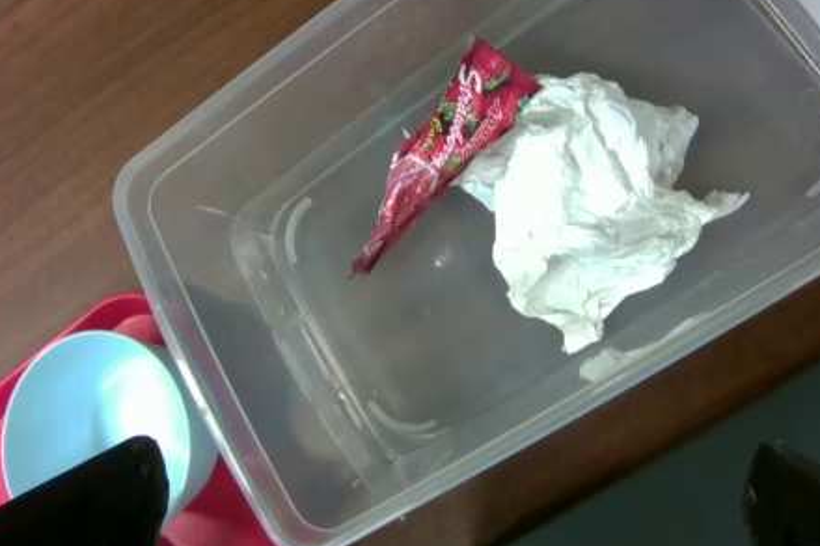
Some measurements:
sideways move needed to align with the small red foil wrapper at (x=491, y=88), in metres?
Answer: Roughly 0.016 m to the right.
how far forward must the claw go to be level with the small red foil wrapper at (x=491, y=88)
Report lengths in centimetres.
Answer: 22.9 cm.
